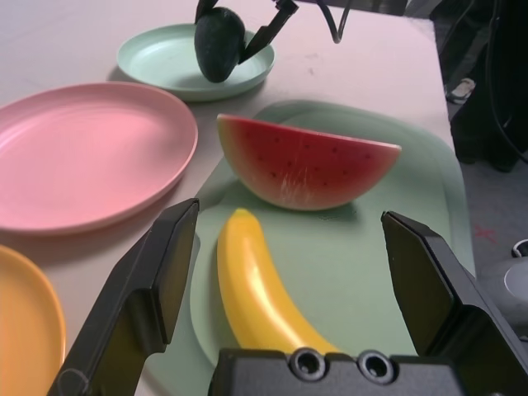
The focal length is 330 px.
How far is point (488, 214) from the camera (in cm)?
122.9
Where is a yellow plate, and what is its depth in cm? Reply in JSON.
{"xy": [31, 319], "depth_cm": 19.2}
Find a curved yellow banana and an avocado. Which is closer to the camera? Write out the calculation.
Curved yellow banana: pixel (265, 318), depth ~ 16.9 cm
Avocado: pixel (220, 30), depth ~ 34.4 cm
Depths: 16.9 < 34.4
Closer: curved yellow banana
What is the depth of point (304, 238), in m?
0.248
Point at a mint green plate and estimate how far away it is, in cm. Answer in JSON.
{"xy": [158, 58], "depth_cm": 43.6}
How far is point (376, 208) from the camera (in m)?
0.272
